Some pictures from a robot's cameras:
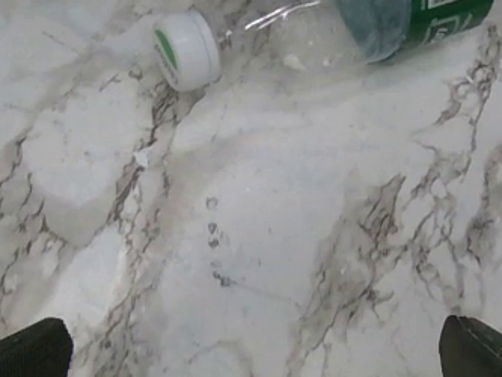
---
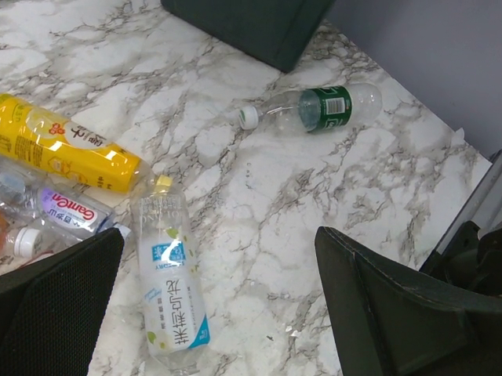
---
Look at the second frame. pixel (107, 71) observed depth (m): 0.50
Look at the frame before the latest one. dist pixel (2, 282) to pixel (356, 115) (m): 0.19
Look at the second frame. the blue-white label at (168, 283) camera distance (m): 0.33
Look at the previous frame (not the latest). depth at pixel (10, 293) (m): 0.27
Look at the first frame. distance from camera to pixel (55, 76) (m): 0.31
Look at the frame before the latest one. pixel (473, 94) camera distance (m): 0.37
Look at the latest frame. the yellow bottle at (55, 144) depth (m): 0.36
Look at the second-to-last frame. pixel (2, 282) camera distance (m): 0.27
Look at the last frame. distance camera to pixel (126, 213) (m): 0.41
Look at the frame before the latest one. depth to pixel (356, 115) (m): 0.34
